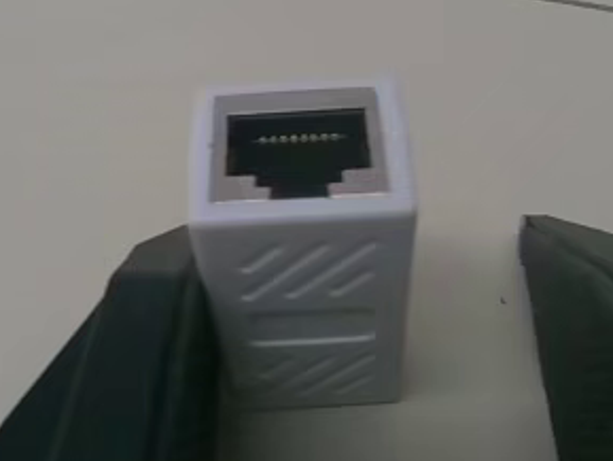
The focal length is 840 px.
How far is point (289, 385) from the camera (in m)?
0.090
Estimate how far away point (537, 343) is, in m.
0.092
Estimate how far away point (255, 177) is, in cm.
7.9
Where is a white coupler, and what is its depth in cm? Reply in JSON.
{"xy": [306, 241], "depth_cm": 7.7}
